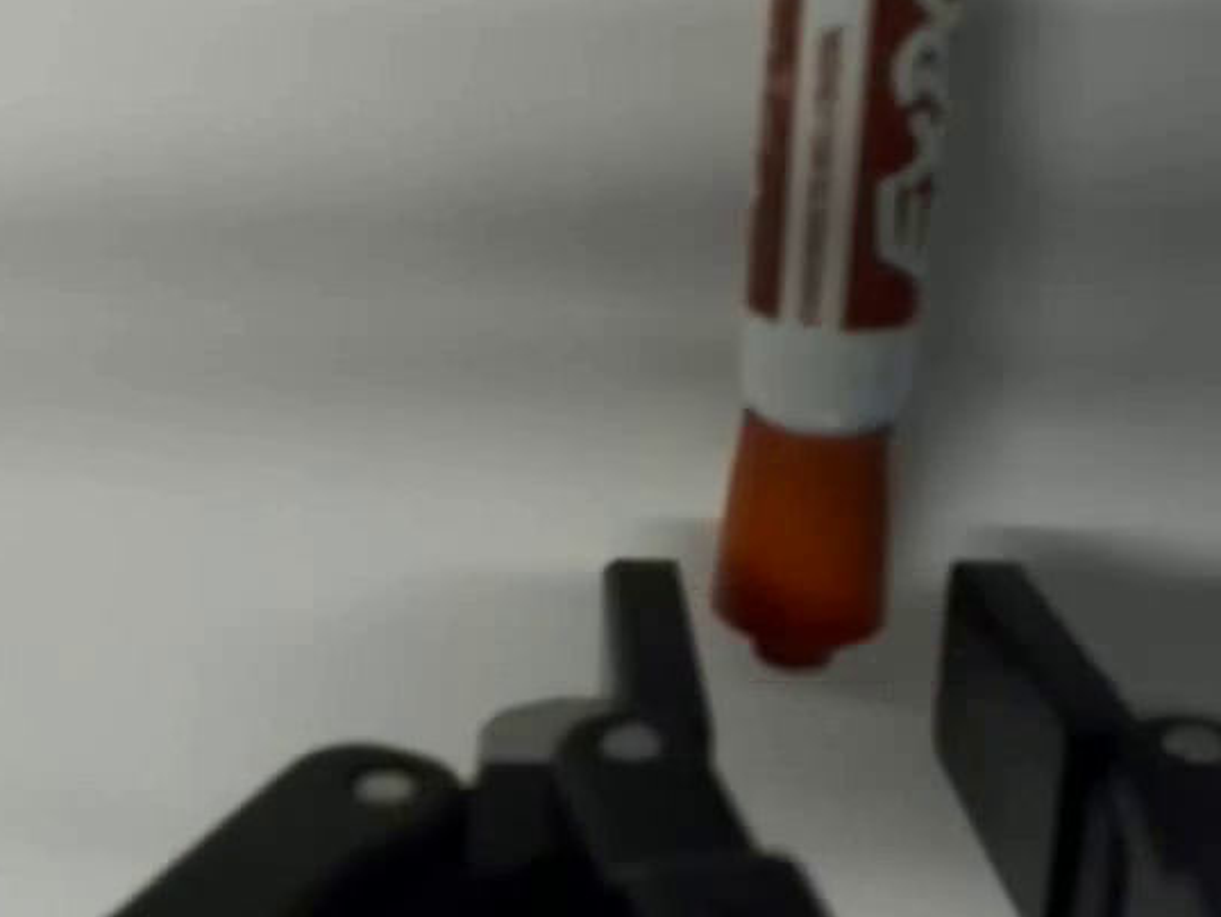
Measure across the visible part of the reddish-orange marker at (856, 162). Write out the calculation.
Actual span ≈ 1.7 cm
Edge pixels: (756, 151), (943, 172)
Span in the image = √((943 - 756)² + (172 - 151)²) = 188 px
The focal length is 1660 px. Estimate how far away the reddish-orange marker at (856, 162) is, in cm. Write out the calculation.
Distance = focal length × actual span / span in the image = 1660 × 1.7 / 188 = 15.0 cm
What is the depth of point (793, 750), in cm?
20.0
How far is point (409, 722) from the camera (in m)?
0.204
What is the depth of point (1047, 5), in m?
0.160
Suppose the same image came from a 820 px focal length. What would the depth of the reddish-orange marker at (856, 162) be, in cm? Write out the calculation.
Distance = focal length × actual span / span in the image = 820 × 1.7 / 188 = 7.4 cm
